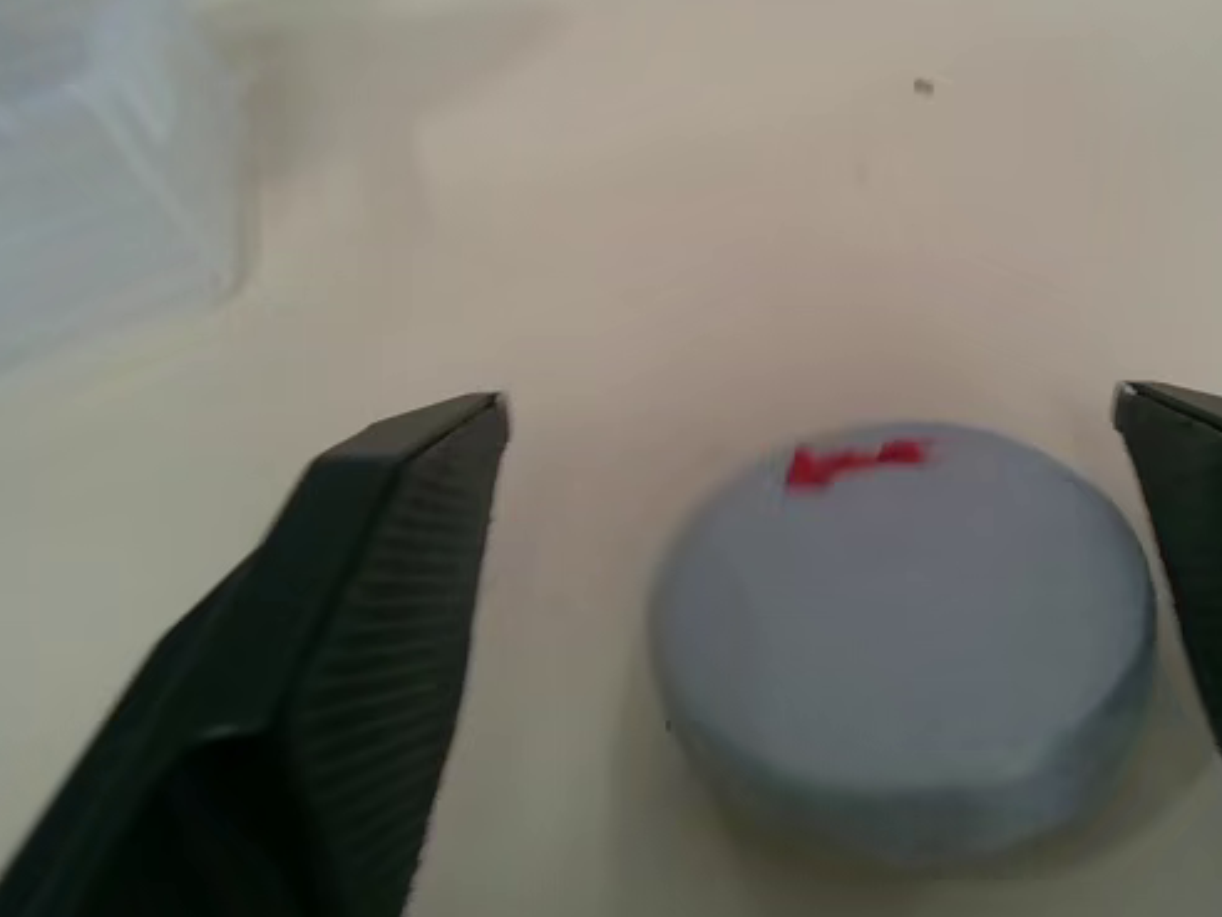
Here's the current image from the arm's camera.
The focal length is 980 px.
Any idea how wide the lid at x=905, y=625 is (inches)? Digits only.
1.7
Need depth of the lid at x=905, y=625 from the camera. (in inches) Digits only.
3.3
